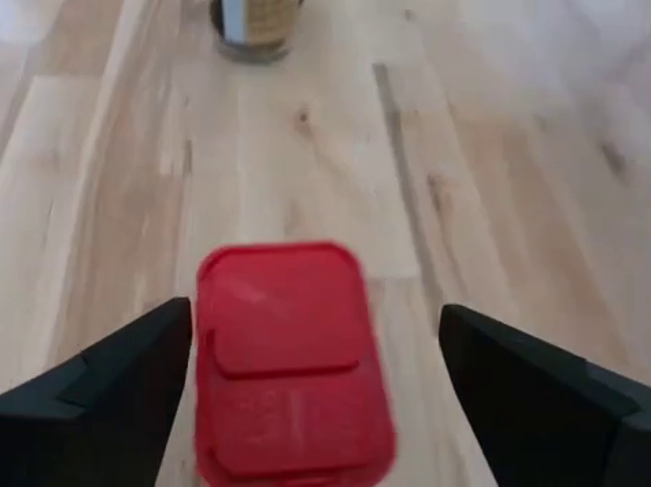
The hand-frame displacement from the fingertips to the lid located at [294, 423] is 0.6 cm left, 1.9 cm down and 1.4 cm back.
